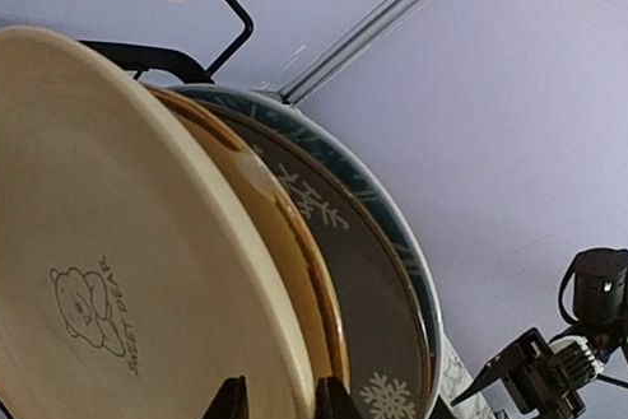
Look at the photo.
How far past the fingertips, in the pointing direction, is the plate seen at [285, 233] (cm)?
2.0 centimetres.
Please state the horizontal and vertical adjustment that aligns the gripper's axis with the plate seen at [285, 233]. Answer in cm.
Right: 0.1 centimetres, up: 3.4 centimetres.
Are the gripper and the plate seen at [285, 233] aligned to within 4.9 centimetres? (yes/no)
Yes.
